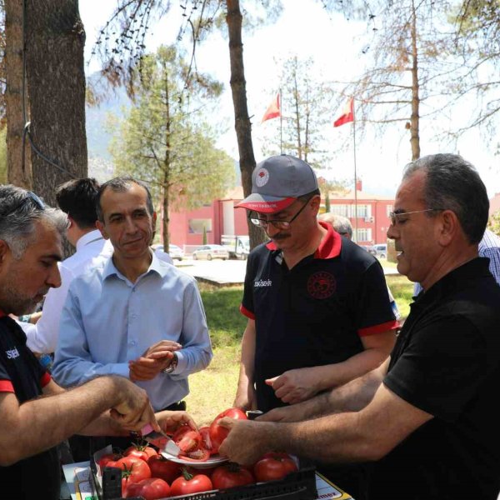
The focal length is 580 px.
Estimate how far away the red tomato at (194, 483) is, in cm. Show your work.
Edge pixels: (170, 487), (211, 481)
True span ≈ 13.6 cm
Span in pixels = √((211 − 170)² + (487 − 481)²) = 41 px
Distance = focal length × true span ÷ span in pixels = 580 × 13.6 ÷ 41 = 192.4 cm
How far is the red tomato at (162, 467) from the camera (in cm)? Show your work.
Edge pixels: (148, 460), (179, 475)
True span ≈ 12.5 cm
Span in pixels = √((179 − 148)² + (475 − 460)²) = 34 px
Distance = focal length × true span ÷ span in pixels = 580 × 12.5 ÷ 34 = 213.2 cm
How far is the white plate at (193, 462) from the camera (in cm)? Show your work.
Edge pixels: (160, 455), (226, 460)
True span ≈ 23.1 cm
Span in pixels = √((226 − 160)² + (460 − 455)²) = 66 px
Distance = focal length × true span ÷ span in pixels = 580 × 23.1 ÷ 66 = 203.0 cm
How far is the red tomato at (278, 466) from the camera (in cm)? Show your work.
Edge pixels: (253, 470), (297, 463)
True span ≈ 15.3 cm
Span in pixels = √((297 − 253)² + (470 − 463)²) = 45 px
Distance = focal length × true span ÷ span in pixels = 580 × 15.3 ÷ 45 = 197.2 cm
